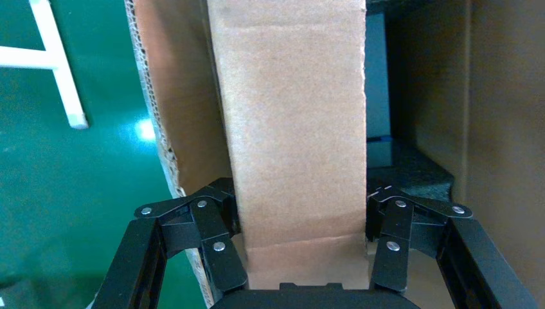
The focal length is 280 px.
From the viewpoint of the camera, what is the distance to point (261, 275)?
0.126 m

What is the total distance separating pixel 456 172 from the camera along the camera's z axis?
0.352 meters

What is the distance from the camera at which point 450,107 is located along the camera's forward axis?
34.7cm

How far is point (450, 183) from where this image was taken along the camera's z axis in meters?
0.356

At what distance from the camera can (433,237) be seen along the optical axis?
0.369 feet

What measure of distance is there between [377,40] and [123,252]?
41.7 centimetres

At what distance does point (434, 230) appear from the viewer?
11.1 centimetres

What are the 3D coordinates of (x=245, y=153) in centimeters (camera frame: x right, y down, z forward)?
(-1.1, -0.2, 11.0)

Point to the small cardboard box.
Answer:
[296, 128]

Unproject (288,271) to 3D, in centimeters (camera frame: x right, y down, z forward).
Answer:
(0.7, 5.1, 12.6)

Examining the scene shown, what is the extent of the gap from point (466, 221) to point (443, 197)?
294 mm

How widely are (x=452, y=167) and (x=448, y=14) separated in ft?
0.610

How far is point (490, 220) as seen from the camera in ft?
1.033

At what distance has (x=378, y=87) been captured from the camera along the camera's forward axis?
1.373ft
